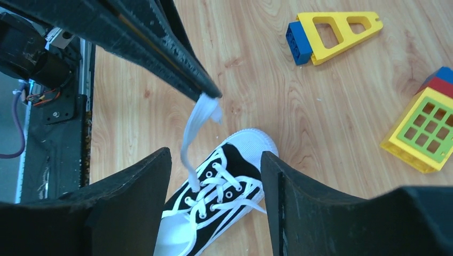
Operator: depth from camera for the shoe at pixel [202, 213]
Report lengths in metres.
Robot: 0.276 m
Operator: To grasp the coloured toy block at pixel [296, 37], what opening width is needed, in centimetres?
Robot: 3.1 cm
